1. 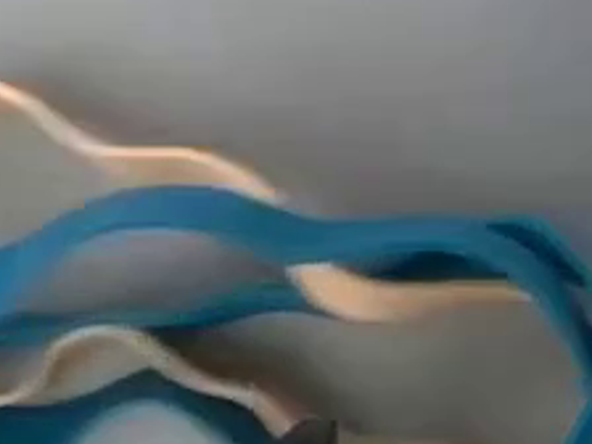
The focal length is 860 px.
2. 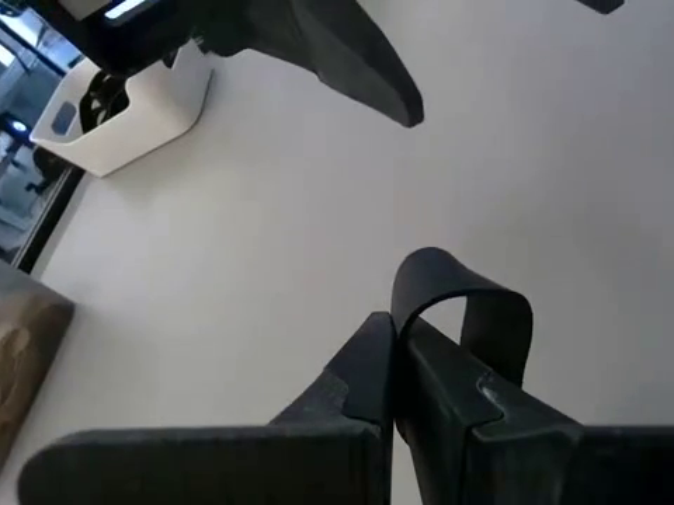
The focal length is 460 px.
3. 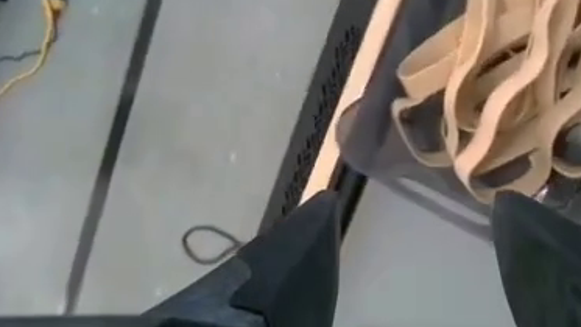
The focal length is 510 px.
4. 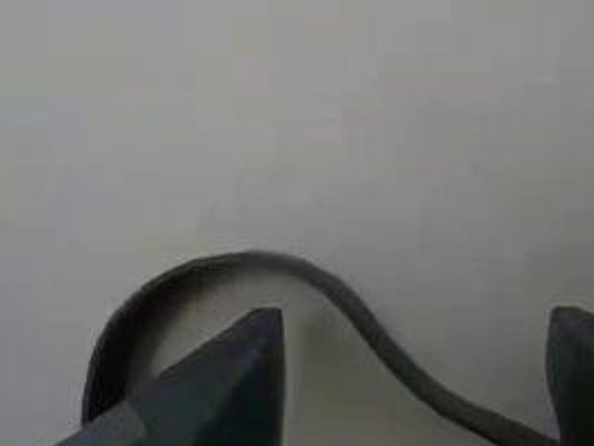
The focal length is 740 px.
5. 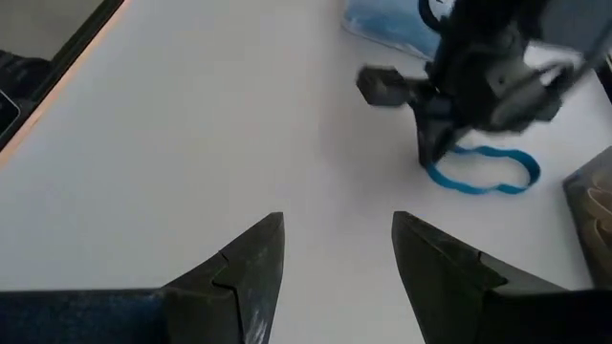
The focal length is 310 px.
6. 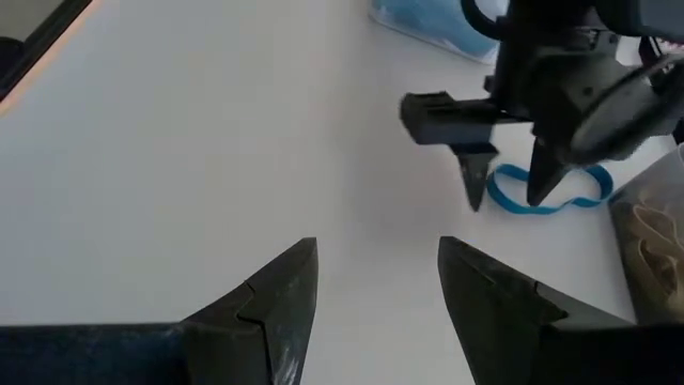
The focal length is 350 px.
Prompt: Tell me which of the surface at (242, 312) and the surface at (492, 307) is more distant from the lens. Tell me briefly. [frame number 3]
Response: Farther: the surface at (492, 307)

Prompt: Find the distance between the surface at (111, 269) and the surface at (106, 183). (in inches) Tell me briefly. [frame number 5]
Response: Somewhere around 3.1 inches.

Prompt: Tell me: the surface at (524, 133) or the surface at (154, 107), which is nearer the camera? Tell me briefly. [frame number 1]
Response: The closer one is the surface at (524, 133).

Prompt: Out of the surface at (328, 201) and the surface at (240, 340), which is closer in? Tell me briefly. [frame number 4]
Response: The nearer one is the surface at (240, 340).

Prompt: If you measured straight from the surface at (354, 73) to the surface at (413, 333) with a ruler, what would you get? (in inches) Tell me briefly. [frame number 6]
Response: It comes to 10.8 inches.

